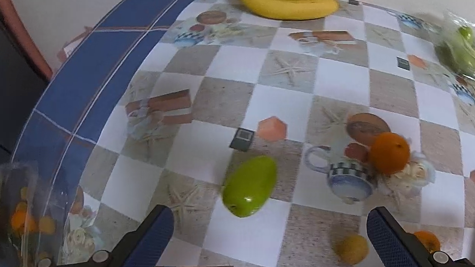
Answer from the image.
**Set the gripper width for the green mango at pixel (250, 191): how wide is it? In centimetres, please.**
3.6 centimetres

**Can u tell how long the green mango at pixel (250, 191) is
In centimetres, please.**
5.6 centimetres

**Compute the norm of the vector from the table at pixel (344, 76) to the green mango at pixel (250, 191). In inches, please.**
7.0 inches

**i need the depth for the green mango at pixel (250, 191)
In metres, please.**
0.176 metres

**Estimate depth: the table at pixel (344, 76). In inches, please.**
10.4 inches

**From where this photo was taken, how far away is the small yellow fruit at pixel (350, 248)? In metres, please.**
0.160 metres

